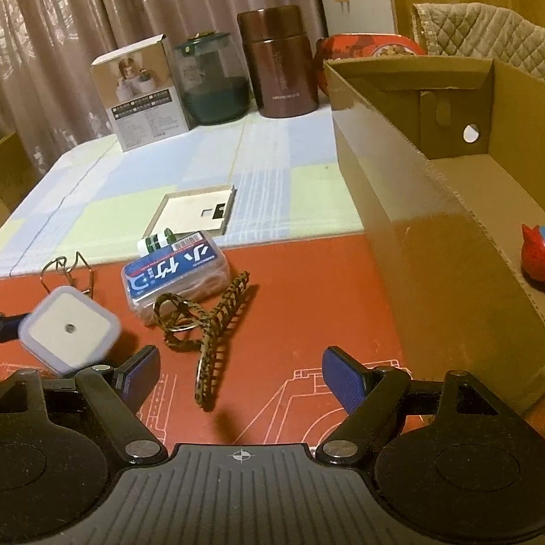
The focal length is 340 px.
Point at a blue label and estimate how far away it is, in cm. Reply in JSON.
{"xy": [177, 274], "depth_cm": 25.6}
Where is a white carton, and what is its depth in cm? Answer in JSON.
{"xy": [143, 99], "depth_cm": 51.0}
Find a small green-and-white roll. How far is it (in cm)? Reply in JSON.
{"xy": [156, 240], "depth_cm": 30.4}
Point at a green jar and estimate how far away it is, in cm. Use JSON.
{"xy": [210, 80], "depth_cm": 50.1}
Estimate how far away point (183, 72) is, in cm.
49.3
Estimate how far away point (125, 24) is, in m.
1.046
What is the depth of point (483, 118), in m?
0.292
